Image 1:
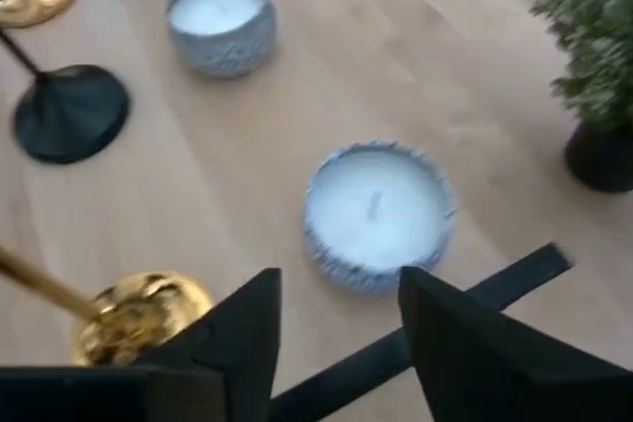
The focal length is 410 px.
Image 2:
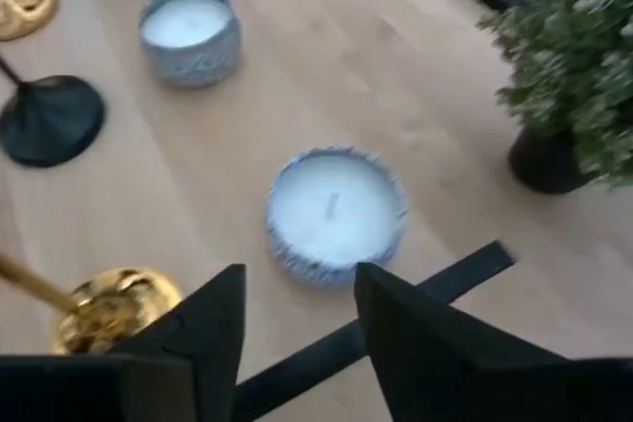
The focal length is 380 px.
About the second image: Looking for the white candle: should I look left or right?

left

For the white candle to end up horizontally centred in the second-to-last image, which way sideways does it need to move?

right

